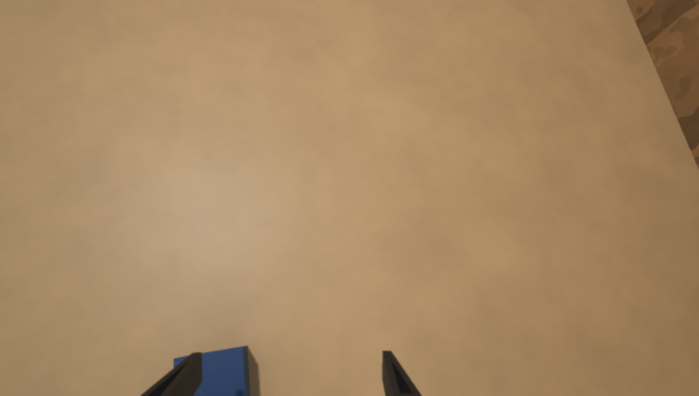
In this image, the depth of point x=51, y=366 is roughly 213 mm.
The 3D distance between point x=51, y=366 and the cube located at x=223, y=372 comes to 110 mm.
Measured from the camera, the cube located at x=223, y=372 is 197 mm away.
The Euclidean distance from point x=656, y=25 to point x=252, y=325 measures 552 mm.
